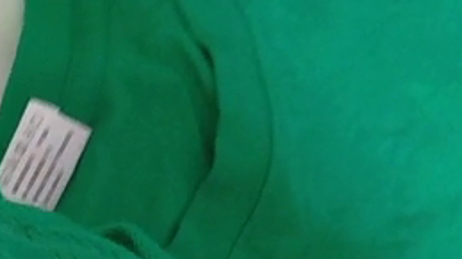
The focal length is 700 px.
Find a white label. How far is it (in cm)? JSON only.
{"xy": [38, 165], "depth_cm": 21.9}
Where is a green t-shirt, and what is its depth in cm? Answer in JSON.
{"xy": [398, 29], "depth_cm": 26.2}
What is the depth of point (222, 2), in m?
0.241
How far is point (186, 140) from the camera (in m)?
0.233
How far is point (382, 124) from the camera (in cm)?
25.6
